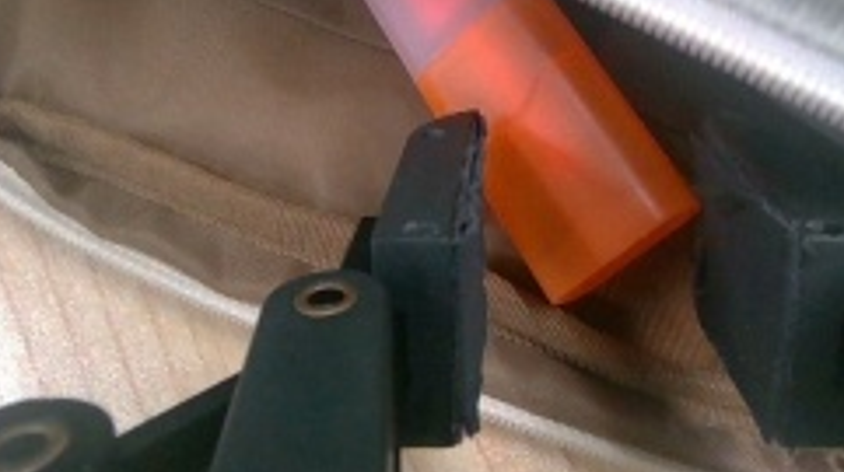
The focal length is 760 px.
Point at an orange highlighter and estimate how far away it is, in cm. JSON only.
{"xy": [590, 197], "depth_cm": 9.1}
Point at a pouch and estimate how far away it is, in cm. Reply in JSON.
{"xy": [134, 61], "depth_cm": 13.1}
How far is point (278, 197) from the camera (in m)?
0.123
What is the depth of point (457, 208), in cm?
7.4
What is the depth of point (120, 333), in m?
0.118
